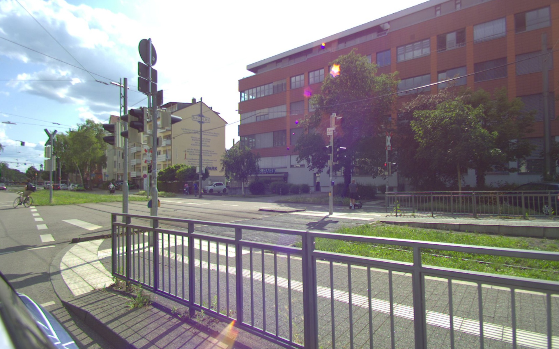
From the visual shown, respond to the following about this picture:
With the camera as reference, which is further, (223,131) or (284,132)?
(223,131)

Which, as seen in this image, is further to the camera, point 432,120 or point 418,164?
point 418,164

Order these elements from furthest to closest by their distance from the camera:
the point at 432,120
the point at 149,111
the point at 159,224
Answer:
1. the point at 432,120
2. the point at 159,224
3. the point at 149,111

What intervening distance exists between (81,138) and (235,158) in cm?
4687

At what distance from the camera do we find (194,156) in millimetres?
58962

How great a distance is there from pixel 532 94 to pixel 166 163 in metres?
55.4

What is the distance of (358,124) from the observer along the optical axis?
967 inches

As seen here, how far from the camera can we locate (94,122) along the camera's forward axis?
62.4 m

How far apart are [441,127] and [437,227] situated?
1085 cm

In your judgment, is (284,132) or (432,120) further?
(284,132)

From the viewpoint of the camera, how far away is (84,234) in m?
8.14

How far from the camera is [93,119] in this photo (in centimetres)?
6254

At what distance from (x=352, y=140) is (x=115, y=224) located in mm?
21138

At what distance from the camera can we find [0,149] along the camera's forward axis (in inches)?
1783

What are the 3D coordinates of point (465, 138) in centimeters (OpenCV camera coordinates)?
(1068, -191, 1635)

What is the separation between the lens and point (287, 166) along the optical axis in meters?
47.9

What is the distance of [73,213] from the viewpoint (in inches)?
604

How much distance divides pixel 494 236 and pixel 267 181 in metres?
37.6

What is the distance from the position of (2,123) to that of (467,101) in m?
46.7

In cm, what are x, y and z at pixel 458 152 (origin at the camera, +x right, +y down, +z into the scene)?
(1030, -112, 1626)

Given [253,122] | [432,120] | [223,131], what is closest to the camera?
[432,120]

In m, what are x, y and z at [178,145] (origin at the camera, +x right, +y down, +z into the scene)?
(-18.86, -5.39, 56.71)

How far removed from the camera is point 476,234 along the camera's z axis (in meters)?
8.27
